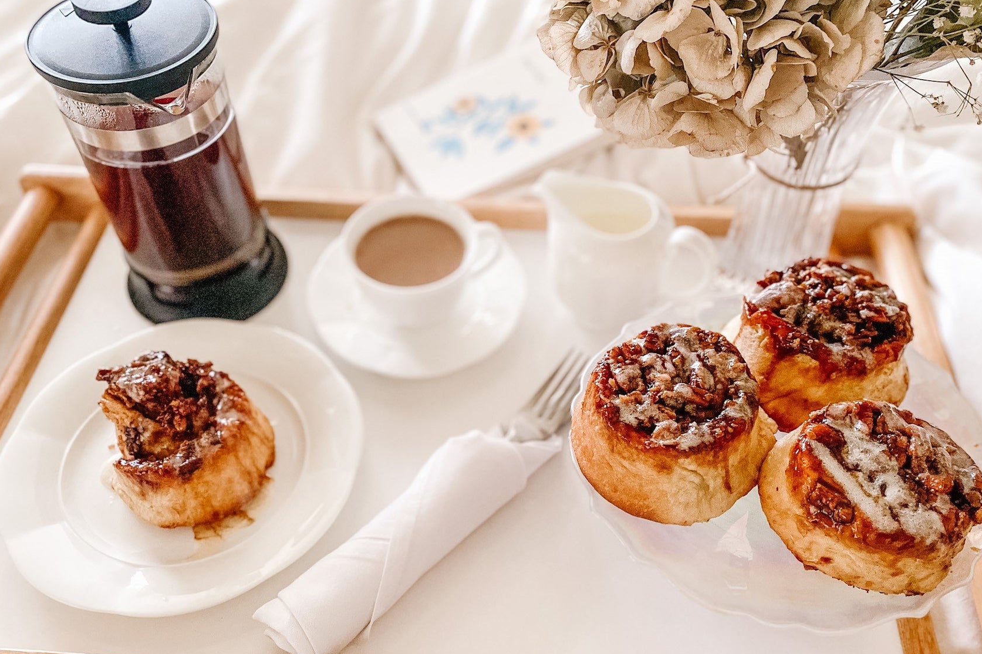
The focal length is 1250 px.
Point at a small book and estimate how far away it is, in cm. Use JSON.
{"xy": [487, 124], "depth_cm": 98.4}
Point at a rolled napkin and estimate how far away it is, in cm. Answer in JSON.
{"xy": [399, 544], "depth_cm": 67.4}
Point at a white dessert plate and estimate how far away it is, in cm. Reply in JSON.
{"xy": [763, 558], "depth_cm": 63.2}
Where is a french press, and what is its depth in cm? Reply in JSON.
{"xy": [159, 144], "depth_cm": 70.2}
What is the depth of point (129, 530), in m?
0.691
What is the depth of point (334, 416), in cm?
73.7
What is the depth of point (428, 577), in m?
0.696
